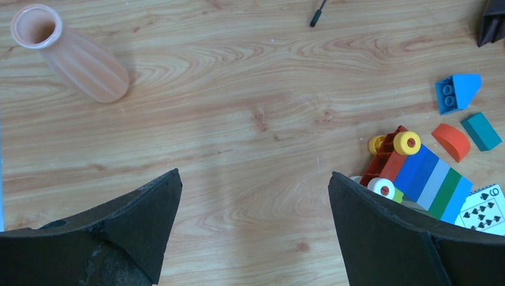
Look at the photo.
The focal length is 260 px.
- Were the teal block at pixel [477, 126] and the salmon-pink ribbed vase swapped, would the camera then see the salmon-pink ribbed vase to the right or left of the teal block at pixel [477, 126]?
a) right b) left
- a)
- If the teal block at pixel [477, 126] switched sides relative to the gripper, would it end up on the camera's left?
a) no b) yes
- b)
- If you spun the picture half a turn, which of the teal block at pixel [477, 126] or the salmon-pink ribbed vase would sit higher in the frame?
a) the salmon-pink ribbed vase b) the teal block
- b)
